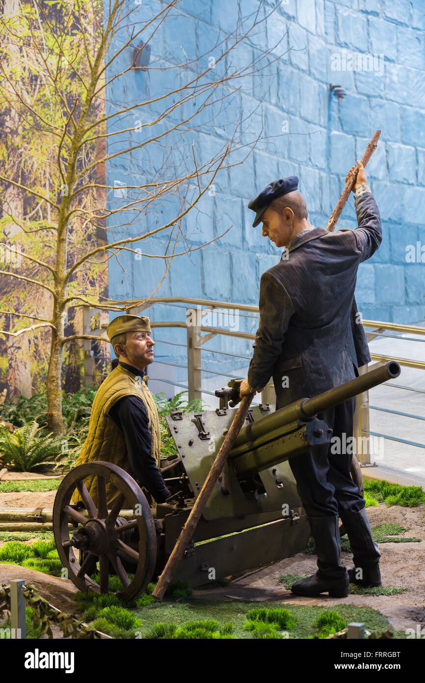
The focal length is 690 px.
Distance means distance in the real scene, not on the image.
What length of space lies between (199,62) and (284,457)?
25.0 feet

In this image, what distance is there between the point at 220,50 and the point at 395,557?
310 inches

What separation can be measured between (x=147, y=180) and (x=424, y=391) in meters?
5.25

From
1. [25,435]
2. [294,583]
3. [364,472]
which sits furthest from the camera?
[25,435]

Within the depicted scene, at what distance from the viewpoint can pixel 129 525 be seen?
3404 millimetres

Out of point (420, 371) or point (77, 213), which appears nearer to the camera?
point (77, 213)

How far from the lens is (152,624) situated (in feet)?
10.1

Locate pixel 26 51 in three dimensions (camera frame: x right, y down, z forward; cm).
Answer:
(-217, -339, 812)

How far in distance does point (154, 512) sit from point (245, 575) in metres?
0.70

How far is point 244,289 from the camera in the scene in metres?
10.3

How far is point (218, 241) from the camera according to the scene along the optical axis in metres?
9.90

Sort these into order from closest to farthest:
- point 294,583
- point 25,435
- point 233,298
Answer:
point 294,583 < point 25,435 < point 233,298

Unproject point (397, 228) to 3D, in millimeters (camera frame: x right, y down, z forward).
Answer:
(3277, -2001, 12289)

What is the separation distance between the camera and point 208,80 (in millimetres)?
9547

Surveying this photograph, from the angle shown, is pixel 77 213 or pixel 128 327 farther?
pixel 77 213

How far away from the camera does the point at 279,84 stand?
10547 mm

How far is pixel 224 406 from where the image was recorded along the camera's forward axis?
4035 mm

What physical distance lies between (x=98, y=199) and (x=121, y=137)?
2.93 feet

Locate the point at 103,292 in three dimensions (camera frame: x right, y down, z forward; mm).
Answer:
(-1407, -629, 8953)

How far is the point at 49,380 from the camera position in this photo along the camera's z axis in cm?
754

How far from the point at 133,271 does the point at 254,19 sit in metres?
4.40

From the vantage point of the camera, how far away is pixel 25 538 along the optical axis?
4.87 m

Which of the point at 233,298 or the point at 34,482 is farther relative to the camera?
the point at 233,298
